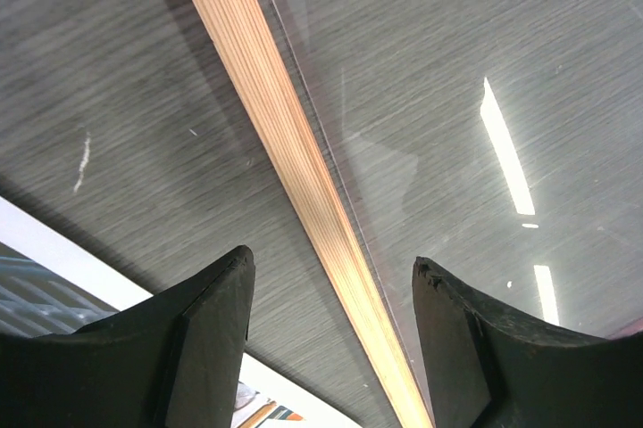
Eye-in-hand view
Input: Find the distance between the pane seen at (516, 116) and the camera.
Output: I'd estimate 19.5cm.
Input: For alignment with the pane seen at (516, 116), is a rightward move of the end effector required? (yes/no)
Output: Yes.
